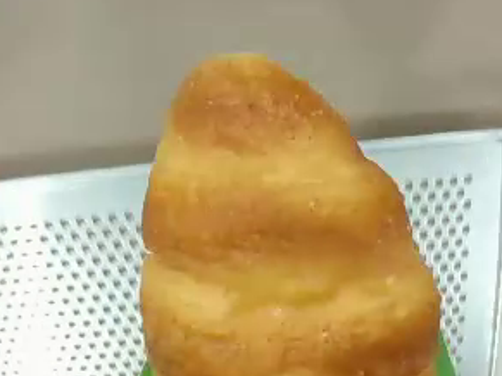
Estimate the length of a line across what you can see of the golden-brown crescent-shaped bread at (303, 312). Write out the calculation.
True span ≈ 5.0 cm
Opposite edges: (142, 312), (437, 312)
Span in the image = 437 − 142 = 295 px
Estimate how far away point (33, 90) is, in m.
0.269
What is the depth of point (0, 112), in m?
0.270
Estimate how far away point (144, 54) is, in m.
0.272
